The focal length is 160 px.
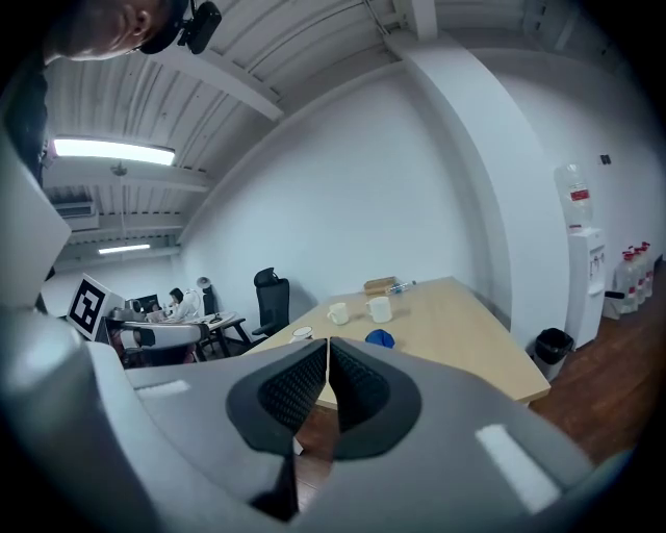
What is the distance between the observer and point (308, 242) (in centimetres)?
141.4

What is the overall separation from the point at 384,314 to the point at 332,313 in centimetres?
24.5

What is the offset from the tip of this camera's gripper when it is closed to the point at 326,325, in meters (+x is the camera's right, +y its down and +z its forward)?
(-0.023, 0.280, 0.684)

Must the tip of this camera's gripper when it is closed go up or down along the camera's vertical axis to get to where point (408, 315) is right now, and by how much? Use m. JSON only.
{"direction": "down", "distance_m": 0.184}

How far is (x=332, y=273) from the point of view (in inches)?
53.38

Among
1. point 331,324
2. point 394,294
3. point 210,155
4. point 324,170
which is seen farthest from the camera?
point 210,155

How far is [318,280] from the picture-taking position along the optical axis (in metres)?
1.425

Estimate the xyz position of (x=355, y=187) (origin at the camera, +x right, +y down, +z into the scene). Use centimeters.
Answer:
(18.4, -58.2, 115.8)

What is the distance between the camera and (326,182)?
4.116ft

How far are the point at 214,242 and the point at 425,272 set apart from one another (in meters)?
2.789

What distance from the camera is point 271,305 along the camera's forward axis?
1397 millimetres

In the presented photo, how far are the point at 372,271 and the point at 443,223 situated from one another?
2.054ft

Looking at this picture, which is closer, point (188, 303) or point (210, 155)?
point (188, 303)

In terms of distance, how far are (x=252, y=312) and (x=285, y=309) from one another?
0.969 metres

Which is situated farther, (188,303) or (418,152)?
(188,303)

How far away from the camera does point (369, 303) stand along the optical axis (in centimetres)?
67.7

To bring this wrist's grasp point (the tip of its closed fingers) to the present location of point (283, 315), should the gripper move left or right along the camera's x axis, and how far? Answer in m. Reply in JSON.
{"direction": "left", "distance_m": 0.413}

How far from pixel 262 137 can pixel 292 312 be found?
196.3 centimetres

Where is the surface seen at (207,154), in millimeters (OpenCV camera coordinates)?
(-1692, -1465, 1554)

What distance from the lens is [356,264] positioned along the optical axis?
1.250 m

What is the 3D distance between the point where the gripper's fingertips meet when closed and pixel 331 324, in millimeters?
728

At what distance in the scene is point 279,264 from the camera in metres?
1.604

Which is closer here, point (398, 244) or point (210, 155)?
point (398, 244)

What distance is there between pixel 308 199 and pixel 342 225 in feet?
1.354

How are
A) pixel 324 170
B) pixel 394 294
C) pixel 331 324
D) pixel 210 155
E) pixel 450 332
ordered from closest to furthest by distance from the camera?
pixel 450 332
pixel 331 324
pixel 394 294
pixel 324 170
pixel 210 155

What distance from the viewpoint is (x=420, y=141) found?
882 millimetres

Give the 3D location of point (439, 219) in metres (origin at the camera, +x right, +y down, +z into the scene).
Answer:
(0.738, -0.294, 0.933)
